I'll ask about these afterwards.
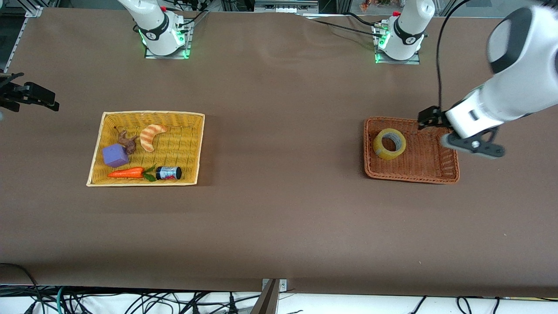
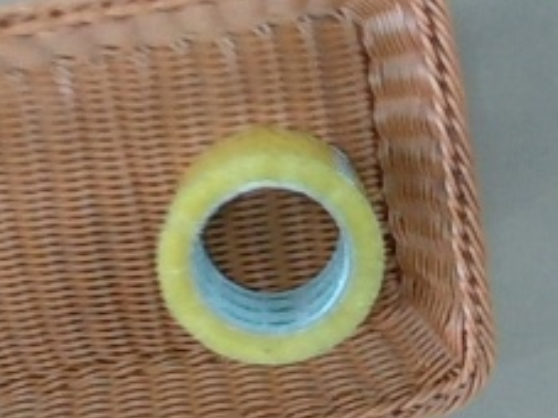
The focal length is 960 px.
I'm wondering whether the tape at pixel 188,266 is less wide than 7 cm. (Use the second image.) No
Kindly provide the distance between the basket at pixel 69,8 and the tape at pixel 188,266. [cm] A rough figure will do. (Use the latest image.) 14
